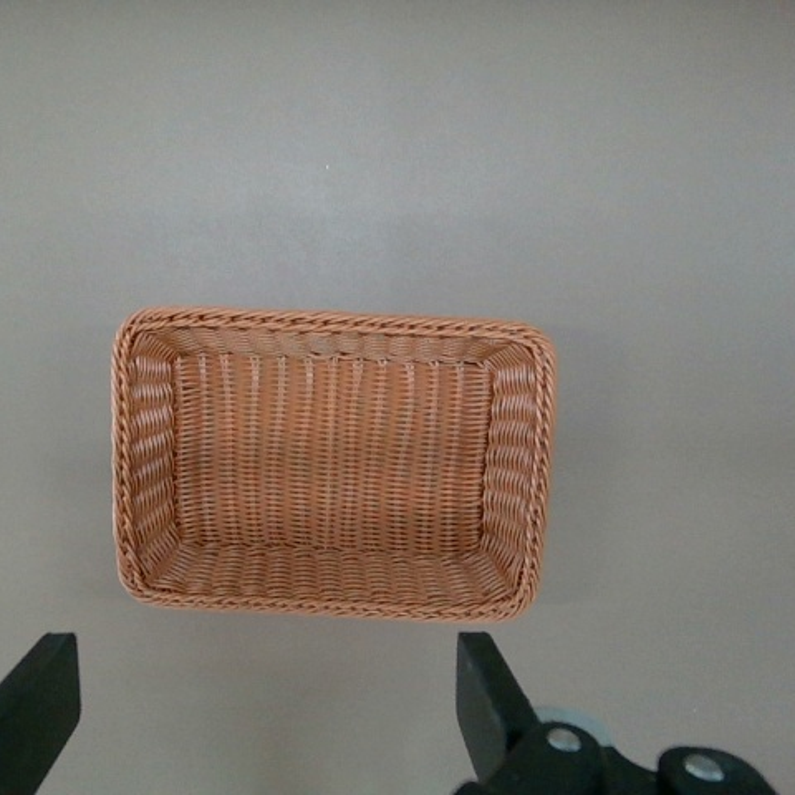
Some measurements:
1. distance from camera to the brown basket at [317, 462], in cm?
About 56 cm from the camera.
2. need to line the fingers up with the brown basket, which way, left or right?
I'd say right.
